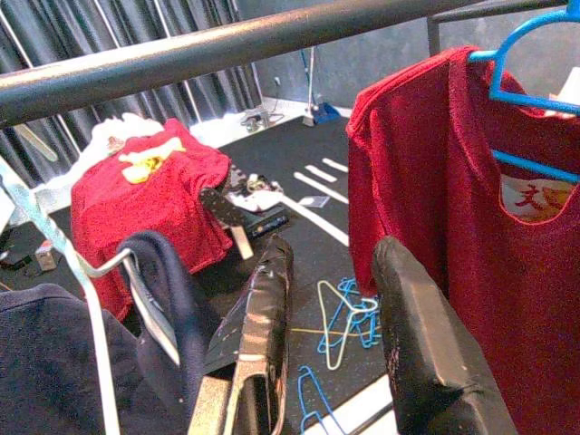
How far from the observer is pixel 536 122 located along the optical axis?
0.983ft

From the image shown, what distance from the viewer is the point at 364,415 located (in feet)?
2.907

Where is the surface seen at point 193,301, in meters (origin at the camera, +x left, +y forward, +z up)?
(0.061, 0.226, -0.052)

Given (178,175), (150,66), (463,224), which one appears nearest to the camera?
(150,66)

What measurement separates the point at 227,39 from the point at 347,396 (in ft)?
3.068

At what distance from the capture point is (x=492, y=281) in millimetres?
348

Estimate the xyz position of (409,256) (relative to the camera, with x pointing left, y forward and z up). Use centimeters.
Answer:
(-2.8, 8.8, -0.9)

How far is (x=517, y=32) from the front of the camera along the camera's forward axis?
28.1cm

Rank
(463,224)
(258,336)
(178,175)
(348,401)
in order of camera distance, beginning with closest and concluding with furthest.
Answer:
(258,336)
(463,224)
(348,401)
(178,175)

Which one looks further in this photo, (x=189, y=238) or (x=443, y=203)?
(x=189, y=238)

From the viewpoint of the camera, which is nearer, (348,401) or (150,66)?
(150,66)

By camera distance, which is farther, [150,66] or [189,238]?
[189,238]

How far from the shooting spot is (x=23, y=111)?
0.157m

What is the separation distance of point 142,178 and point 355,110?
3.468 feet

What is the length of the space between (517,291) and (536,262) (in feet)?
0.126

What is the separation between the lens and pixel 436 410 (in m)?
0.061

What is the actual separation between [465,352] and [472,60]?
0.302 metres

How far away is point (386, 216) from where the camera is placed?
354 mm

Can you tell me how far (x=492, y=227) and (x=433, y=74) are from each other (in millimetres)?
145

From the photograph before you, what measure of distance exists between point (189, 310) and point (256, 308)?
6.24 inches

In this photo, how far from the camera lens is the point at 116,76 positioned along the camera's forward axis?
16.8 centimetres

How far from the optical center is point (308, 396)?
3.115 feet

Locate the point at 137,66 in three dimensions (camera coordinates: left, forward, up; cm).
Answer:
(7.3, 17.1, 7.0)
